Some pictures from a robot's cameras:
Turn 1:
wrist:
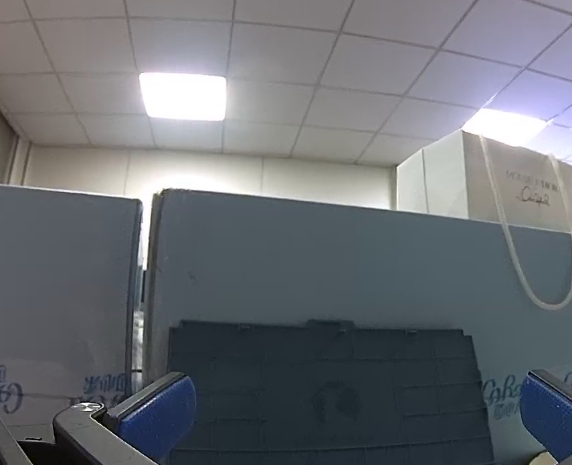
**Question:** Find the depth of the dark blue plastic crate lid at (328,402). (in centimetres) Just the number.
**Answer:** 28.5

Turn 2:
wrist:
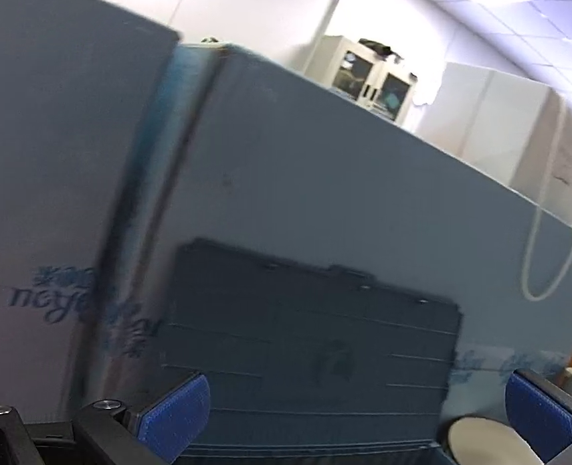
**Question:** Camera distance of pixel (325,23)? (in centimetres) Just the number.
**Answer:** 375.9

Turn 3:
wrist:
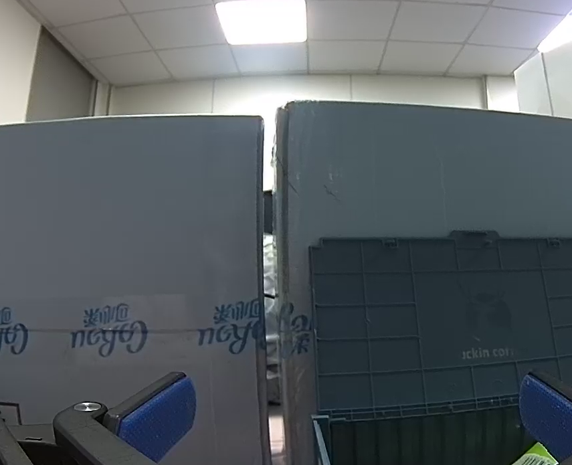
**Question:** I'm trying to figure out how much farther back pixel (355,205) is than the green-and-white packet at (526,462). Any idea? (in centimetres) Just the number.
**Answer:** 7.8

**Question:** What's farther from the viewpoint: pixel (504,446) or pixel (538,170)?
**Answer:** pixel (538,170)

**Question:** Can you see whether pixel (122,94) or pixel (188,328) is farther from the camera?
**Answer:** pixel (122,94)

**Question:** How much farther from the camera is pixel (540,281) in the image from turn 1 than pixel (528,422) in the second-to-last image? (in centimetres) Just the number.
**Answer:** 25.0

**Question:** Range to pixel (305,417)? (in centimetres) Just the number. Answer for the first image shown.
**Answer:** 27.7

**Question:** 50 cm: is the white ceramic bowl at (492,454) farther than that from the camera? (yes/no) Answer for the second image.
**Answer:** no

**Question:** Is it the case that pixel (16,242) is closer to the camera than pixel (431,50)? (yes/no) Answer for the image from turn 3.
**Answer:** yes

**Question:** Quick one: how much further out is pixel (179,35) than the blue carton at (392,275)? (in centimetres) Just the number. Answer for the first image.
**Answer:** 233.9

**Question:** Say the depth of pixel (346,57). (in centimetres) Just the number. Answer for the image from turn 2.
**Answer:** 359.3

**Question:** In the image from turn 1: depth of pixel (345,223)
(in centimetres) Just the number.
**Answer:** 33.7

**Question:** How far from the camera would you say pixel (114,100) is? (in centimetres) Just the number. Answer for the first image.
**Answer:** 338.6

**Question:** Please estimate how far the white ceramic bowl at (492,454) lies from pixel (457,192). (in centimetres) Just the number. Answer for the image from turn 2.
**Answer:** 23.0

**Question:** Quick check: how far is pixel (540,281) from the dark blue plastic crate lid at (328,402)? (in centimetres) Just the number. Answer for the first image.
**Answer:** 20.4

